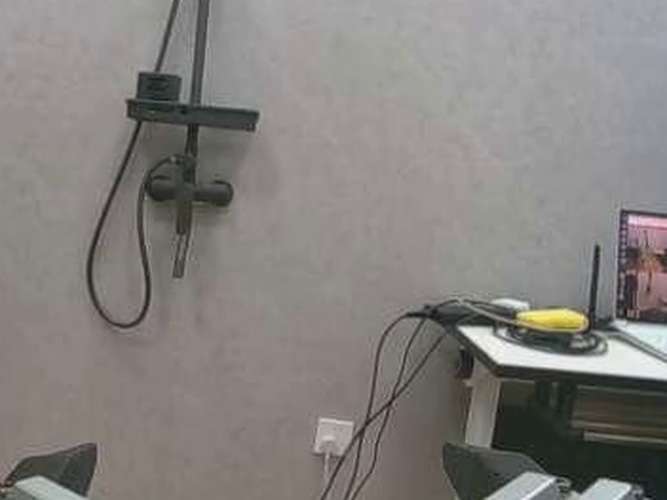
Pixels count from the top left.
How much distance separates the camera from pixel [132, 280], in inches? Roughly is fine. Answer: 58 in
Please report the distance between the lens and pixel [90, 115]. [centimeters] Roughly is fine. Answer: 141 cm
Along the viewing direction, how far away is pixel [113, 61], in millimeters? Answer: 1400 mm
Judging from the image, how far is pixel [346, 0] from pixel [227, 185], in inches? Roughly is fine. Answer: 18 in
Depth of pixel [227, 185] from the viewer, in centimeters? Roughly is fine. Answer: 146 cm
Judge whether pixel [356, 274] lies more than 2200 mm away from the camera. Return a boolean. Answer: false
